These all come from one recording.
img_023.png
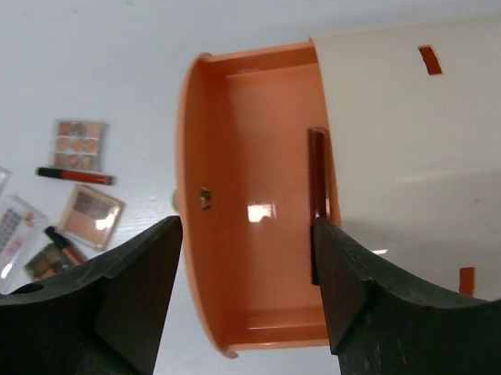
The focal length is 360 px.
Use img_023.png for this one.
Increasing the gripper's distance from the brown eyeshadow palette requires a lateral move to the right.
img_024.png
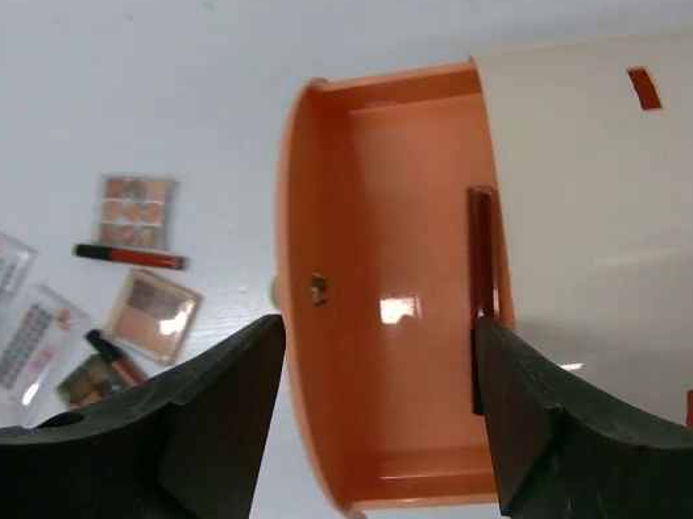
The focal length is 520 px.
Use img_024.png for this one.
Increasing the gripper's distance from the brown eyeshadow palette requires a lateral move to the right.
